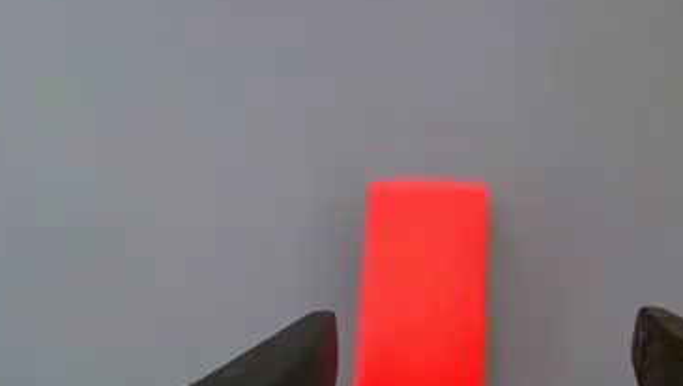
The 3D distance between the red block at <423, 304> and the point at <305, 377> comes to 68 millimeters.
The photo places the point at <405, 87> at a depth of 186 millimeters.
The distance from the camera to the point at <305, 377> is 87 millimeters.
